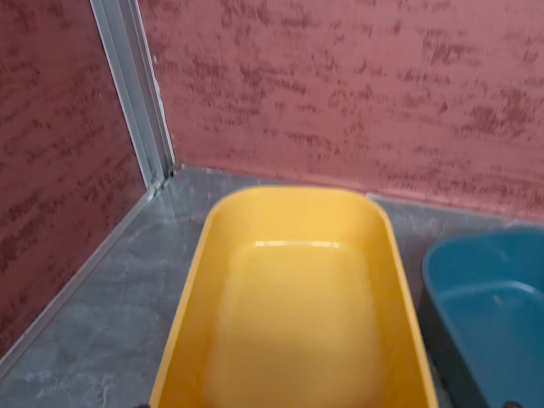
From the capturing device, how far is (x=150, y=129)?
495 millimetres

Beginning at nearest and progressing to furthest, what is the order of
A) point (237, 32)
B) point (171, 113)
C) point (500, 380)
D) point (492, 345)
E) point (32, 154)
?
1. point (500, 380)
2. point (492, 345)
3. point (32, 154)
4. point (237, 32)
5. point (171, 113)

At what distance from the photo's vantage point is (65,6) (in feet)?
1.243

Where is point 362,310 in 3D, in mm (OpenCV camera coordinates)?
(83, 91, 305)

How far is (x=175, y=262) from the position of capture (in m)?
0.369

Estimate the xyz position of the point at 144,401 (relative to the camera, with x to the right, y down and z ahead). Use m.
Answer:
(-0.091, 0.136, 0.265)

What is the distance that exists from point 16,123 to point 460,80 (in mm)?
426

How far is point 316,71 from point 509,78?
0.208m

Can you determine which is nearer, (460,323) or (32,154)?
(460,323)

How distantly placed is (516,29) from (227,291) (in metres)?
0.365

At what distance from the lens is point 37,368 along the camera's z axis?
292 millimetres

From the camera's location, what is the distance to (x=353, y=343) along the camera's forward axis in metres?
0.282

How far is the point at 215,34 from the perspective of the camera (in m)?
0.420

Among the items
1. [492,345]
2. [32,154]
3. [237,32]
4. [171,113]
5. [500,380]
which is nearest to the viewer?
[500,380]

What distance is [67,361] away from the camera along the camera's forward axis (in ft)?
0.965

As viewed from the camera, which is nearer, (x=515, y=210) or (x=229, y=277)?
(x=229, y=277)

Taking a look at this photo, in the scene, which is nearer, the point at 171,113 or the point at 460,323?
the point at 460,323

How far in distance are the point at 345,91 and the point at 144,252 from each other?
0.905ft

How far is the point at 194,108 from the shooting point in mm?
484

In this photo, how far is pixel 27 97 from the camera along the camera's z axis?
0.351 metres

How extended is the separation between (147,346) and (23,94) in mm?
234

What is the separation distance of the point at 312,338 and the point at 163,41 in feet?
1.182

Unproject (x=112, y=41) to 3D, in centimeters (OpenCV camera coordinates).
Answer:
(-17.1, -16.6, 42.8)
